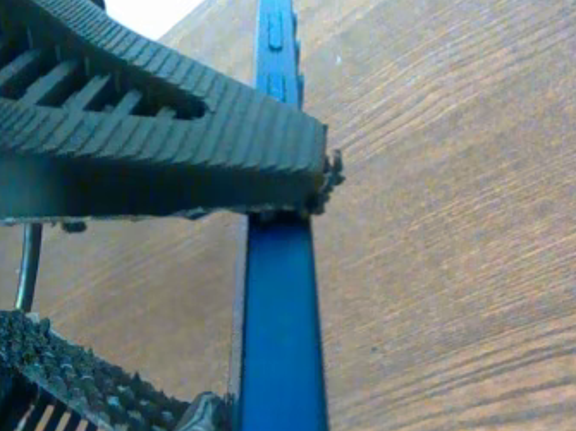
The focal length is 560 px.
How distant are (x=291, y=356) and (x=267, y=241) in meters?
0.015

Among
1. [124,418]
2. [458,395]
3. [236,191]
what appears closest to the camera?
[236,191]

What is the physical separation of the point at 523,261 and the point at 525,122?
0.243ft

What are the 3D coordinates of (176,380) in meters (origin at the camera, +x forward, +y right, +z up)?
(0.367, -0.075, -0.110)

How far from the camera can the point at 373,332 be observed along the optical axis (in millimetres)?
296

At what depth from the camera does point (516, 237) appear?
0.891 feet

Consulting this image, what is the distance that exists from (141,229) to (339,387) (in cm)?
22.8

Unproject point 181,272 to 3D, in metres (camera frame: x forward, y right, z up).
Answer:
(0.403, -0.078, -0.041)

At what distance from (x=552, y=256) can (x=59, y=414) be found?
0.220 metres

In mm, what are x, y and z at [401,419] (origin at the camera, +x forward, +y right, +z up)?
(271, 54, -98)

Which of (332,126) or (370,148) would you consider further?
(332,126)

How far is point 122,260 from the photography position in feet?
1.482

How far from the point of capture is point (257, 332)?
62 millimetres

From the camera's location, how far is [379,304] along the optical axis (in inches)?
11.82

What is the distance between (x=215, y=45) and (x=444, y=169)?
26.1cm

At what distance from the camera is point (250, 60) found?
0.446 m

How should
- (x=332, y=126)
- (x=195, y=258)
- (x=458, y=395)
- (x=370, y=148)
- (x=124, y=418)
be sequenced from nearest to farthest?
1. (x=124, y=418)
2. (x=458, y=395)
3. (x=370, y=148)
4. (x=332, y=126)
5. (x=195, y=258)

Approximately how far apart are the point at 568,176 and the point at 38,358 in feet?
0.792

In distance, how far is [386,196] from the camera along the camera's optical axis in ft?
1.062

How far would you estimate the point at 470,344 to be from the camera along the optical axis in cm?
26.5

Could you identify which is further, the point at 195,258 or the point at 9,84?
the point at 195,258

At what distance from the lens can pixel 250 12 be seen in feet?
1.547

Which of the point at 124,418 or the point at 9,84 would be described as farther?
the point at 124,418
